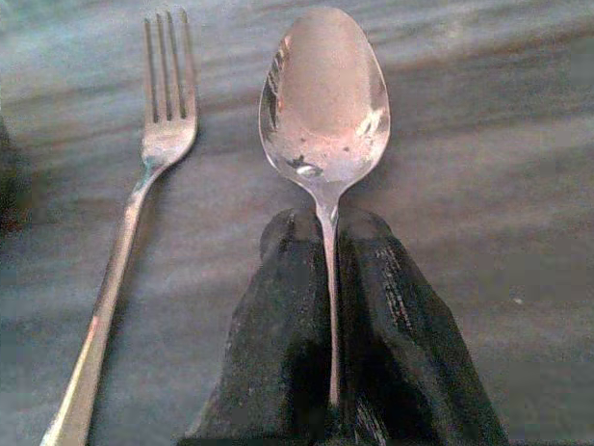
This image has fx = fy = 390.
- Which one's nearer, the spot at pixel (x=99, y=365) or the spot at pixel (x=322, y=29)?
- The spot at pixel (x=99, y=365).
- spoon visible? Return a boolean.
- True
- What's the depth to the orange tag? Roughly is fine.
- No orange tag visible.
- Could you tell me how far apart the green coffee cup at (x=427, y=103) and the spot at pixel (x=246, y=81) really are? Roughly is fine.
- No green coffee cup in view.
